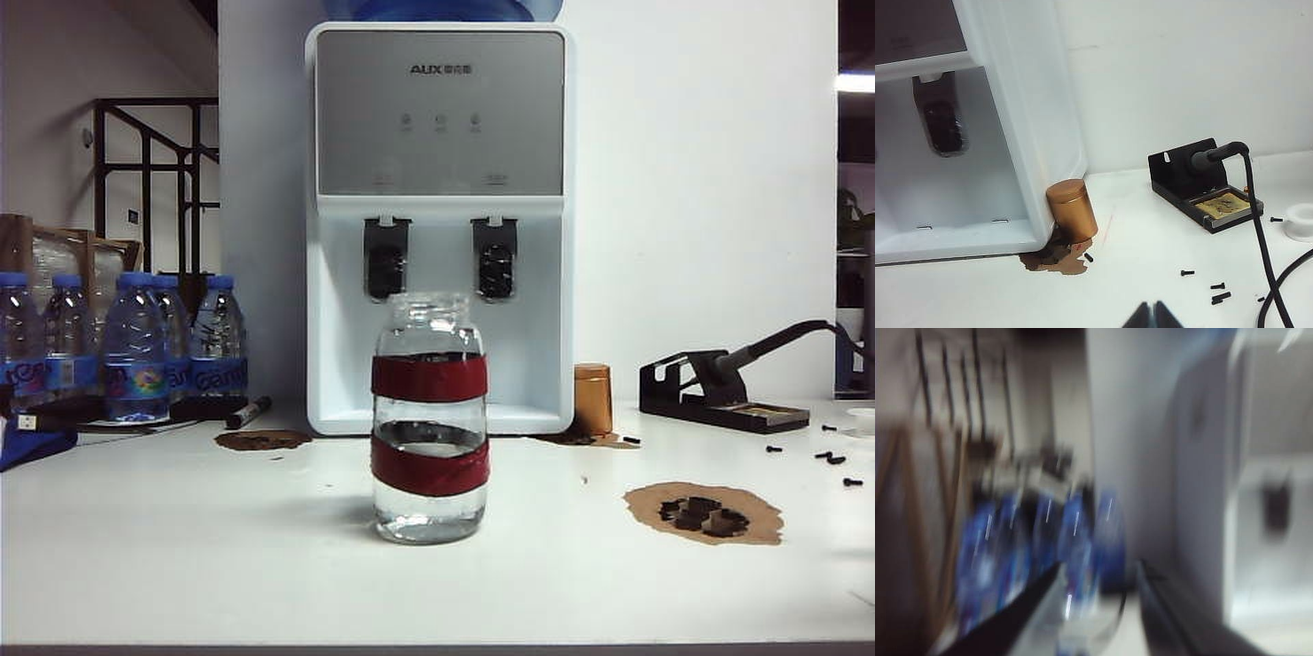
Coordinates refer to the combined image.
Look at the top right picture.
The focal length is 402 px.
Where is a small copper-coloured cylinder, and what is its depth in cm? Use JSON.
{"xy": [1073, 210], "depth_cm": 47.1}
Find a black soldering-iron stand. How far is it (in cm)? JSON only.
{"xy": [1206, 184], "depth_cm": 53.5}
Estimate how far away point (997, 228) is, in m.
0.499
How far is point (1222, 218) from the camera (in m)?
0.466
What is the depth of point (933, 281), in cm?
45.0
